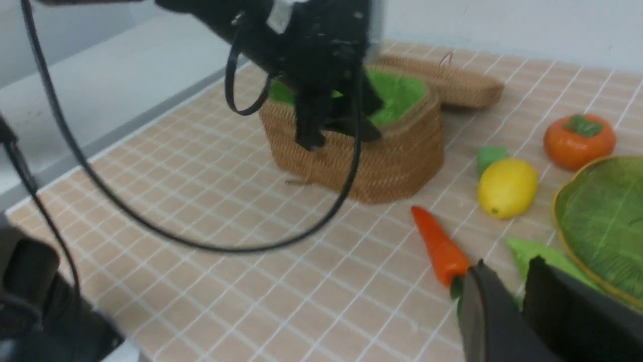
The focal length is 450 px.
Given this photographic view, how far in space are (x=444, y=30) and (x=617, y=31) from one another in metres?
0.318

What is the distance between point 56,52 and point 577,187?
1.599m

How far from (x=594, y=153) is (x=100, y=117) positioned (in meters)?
1.023

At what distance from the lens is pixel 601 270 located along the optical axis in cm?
48.1

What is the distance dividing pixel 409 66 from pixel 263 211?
0.387 metres

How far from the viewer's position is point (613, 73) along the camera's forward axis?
0.763 m

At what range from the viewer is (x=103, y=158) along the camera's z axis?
0.896 m

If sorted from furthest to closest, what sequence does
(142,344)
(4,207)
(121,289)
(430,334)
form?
1. (4,207)
2. (121,289)
3. (142,344)
4. (430,334)

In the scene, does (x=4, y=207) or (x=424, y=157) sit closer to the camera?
(x=424, y=157)

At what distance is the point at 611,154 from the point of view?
0.613 meters

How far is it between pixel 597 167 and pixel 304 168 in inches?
15.10

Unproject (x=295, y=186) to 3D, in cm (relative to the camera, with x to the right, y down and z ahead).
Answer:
(-5.5, -0.4, 70.2)

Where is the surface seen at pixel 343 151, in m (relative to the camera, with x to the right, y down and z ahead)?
(0.016, -0.048, 0.584)

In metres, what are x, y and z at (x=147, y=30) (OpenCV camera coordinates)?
(-0.617, -0.532, 1.538)

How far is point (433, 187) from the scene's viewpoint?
25.05 inches

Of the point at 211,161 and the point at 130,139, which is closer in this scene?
the point at 211,161

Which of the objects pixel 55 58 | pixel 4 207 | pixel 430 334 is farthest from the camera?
pixel 55 58

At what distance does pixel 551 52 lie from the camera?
0.842 metres

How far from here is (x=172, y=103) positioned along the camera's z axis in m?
1.104

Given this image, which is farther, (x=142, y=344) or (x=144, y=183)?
(x=144, y=183)

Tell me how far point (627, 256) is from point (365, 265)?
284mm

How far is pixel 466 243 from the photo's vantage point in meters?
0.550

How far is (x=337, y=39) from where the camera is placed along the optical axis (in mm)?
384
